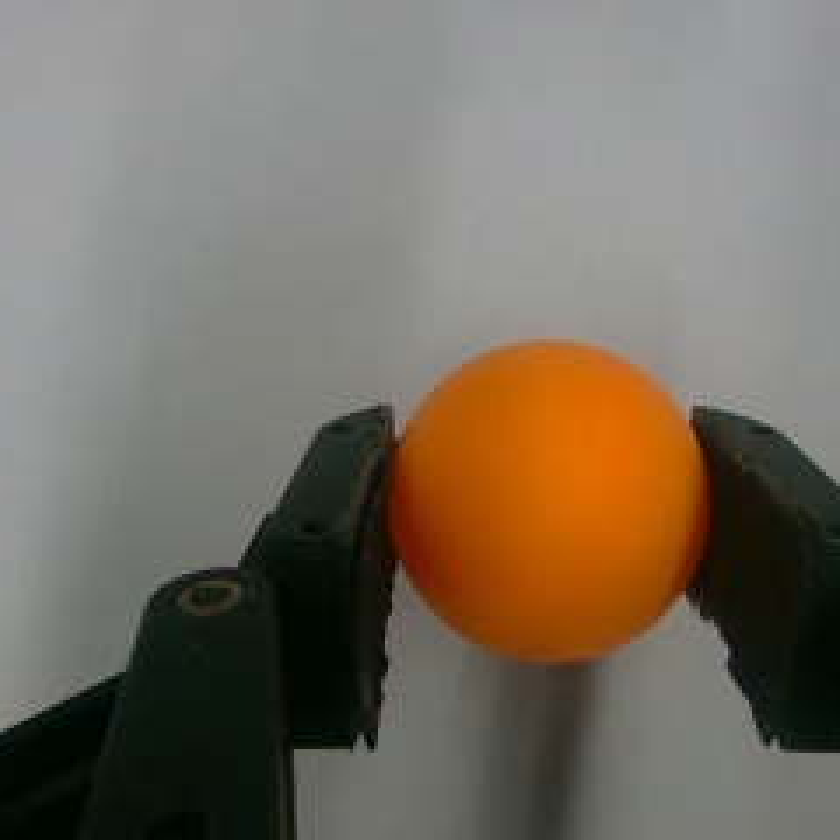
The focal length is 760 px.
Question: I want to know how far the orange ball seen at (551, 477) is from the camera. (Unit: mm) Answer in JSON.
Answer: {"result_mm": 75}

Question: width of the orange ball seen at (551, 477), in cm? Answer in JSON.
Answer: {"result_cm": 3.4}

